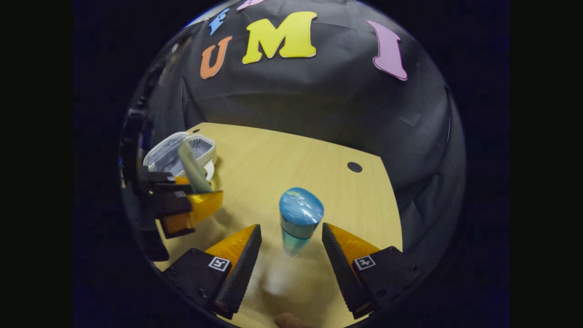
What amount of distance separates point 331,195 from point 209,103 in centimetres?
79.2

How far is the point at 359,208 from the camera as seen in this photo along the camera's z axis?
342mm

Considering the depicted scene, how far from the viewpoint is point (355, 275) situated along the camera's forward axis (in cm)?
6.3

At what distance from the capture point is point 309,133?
0.638 metres

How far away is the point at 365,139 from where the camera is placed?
570mm

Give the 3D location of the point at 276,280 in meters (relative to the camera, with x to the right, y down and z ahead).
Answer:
(-0.020, 0.201, 0.200)

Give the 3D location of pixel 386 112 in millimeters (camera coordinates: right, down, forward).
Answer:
(395, -297, 454)

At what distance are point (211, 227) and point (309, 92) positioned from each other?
1.987ft

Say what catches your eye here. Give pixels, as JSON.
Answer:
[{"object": "rounded blue cap", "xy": [298, 223]}]

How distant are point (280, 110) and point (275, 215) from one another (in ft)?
1.680

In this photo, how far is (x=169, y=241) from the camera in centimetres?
22.0

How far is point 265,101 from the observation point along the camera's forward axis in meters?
0.586

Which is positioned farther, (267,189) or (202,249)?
(267,189)

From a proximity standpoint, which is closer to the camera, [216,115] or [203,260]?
[203,260]

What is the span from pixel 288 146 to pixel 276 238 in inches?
15.46

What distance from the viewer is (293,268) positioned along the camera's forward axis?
22.2cm

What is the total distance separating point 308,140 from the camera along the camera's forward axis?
0.610 metres

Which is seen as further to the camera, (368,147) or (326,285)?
(368,147)
